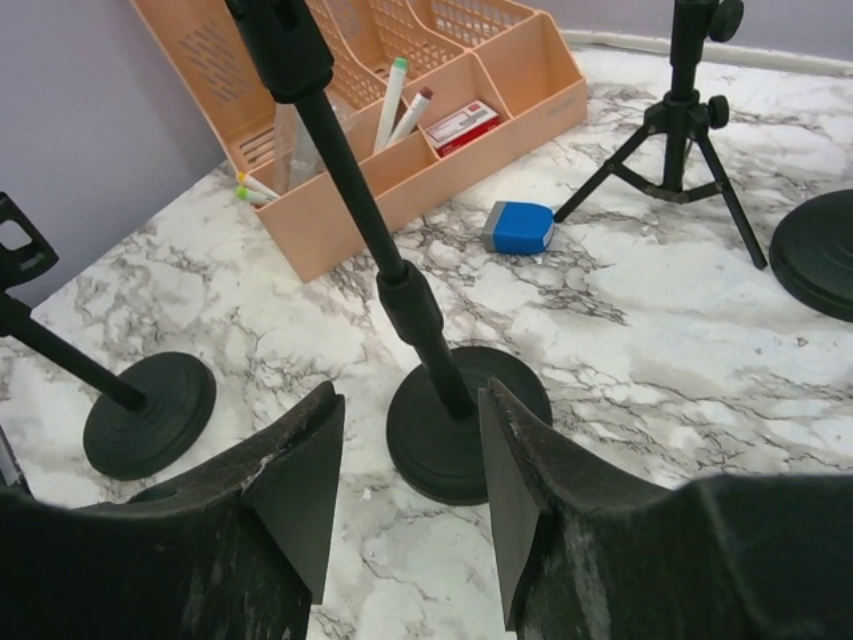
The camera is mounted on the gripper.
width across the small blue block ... 5.3 centimeters
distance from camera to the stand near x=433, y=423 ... 33.9 centimeters
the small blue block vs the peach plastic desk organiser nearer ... the small blue block
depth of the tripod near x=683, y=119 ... 34.9 centimeters
